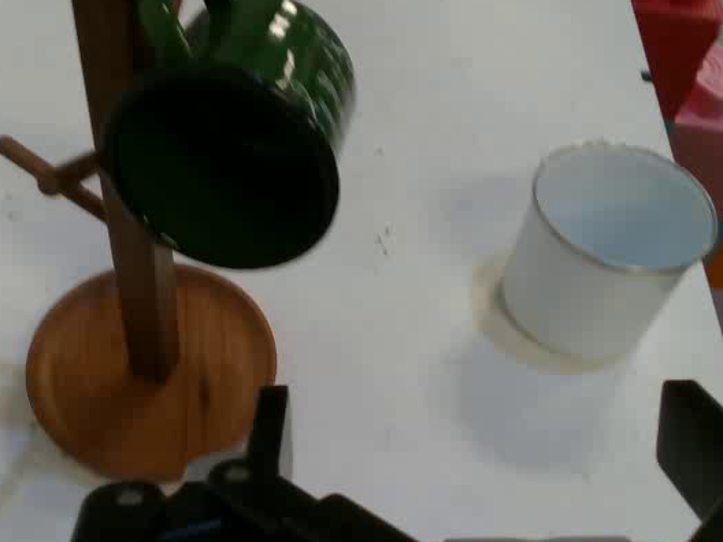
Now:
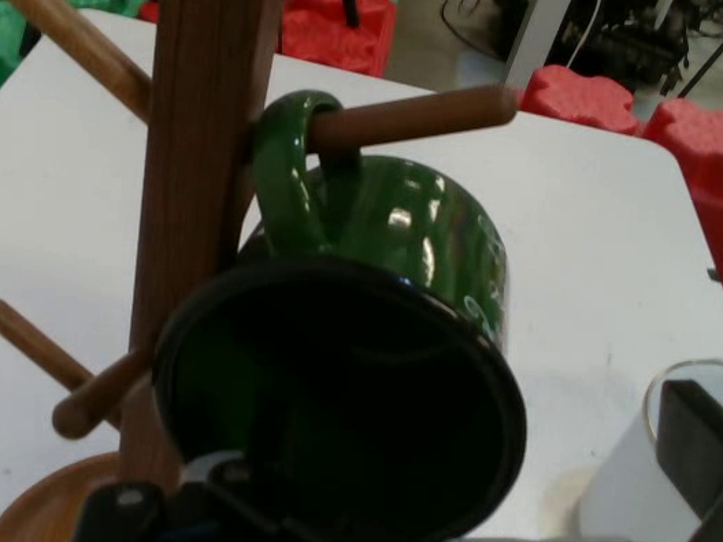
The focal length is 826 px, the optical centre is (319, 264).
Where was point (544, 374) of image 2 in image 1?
[483, 176]
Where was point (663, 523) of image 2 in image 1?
[550, 268]
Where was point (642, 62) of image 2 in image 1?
out of view
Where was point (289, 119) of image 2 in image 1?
out of view
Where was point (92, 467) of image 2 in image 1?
[108, 276]
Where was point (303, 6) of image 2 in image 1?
out of view
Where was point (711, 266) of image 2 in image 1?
[645, 68]
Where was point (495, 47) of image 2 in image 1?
out of view
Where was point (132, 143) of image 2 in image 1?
hidden
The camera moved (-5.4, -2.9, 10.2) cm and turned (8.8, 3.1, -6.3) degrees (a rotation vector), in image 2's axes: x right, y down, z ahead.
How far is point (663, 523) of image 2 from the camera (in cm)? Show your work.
Match in image 1: (550, 268)
Lens distortion: small
Without the rotation = (550, 268) rotated by (-8.8, -3.1, 6.3) degrees = (497, 418)
Shift in x = 497 − 663 = -166 px
Pixels from centre = 497 − 319 = 178 px
Depth = (focal length × move right − pixels from centre × move ahead) ÷ shift = (826 × (-5.4) − 178 × 10.2) ÷ (-166) = (-4460.4 − 1815.6) ÷ (-166) = -6276 ÷ (-166) = 37.8 cm
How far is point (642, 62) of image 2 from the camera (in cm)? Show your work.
Match in image 1: out of view, so can't triangulate
Depth by eye ≈ 198.5 cm
